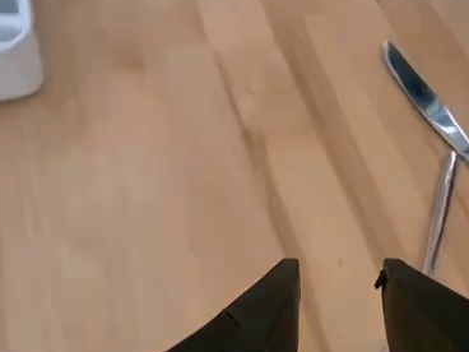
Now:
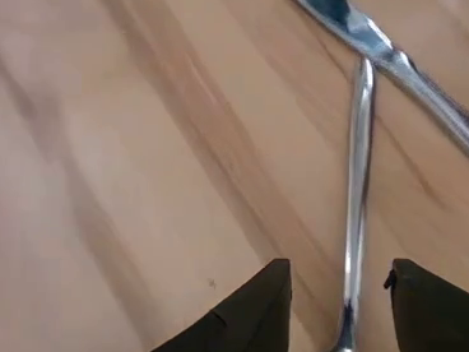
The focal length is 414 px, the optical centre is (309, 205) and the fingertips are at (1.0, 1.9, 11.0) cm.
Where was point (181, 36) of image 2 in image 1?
[343, 119]
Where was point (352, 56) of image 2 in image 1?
[445, 148]
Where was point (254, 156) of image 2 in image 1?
[377, 199]
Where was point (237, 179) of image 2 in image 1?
[366, 211]
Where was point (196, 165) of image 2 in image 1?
[342, 197]
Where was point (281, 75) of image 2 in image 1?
[399, 152]
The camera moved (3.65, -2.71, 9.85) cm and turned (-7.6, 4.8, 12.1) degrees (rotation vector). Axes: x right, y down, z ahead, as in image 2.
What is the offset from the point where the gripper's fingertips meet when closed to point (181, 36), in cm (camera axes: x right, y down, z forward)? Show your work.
Match in image 1: (343, 119)
Lens distortion: small
Without the rotation = (343, 119) rotated by (7.6, -4.8, -12.1) degrees = (284, 59)
Shift in x = 284 − 181 = 103 px
Pixels from centre = 284 − 309 = -25 px
Depth = (focal length × move right − pixels from centre × move ahead) / shift = (414 × 3.65 − (-25) × 9.85) / 103 = (1511.1 − (-246.25)) / 103 = 1757.35 / 103 = 17.1 cm
Right of the camera = (x − centre x) × depth / focal length = (181 − 309) × 17.1 / 414 = -5.3 cm
Down from the camera = (y − centre y) × depth / focal length = (36 − 205) × 17.1 / 414 = -7.0 cm
Offset = (right, down, depth) − fingertips = (-5.3, -7.0, 17.1) − (1.0, 1.9, 11.0) = (-6.3, -8.9, 6.1) cm
Between the fingers? no
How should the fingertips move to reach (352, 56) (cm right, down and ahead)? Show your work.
Match in image 1: (445, 148)
Lens distortion: small
Without the rotation = (445, 148) rotated by (7.6, -4.8, -12.1) degrees = (391, 69)
Shift in x = 391 − 352 = 39 px
Pixels from centre = 391 − 309 = 82 px
Depth = (focal length × move right − pixels from centre × move ahead) / shift = (414 × 3.65 − 82 × 9.85) / 39 = (1511.1 − 807.7) / 39 = 703.4 / 39 = 18.0 cm
Right of the camera = (x − centre x) × depth / focal length = (352 − 309) × 18.0 / 414 = 1.9 cm
Down from the camera = (y − centre y) × depth / focal length = (56 − 205) × 18.0 / 414 = -6.5 cm
Offset = (right, down, depth) − fingertips = (1.9, -6.5, 18.0) − (1.0, 1.9, 11.0) = (0.9, -8.4, 7.0) cm
Between the fingers? no
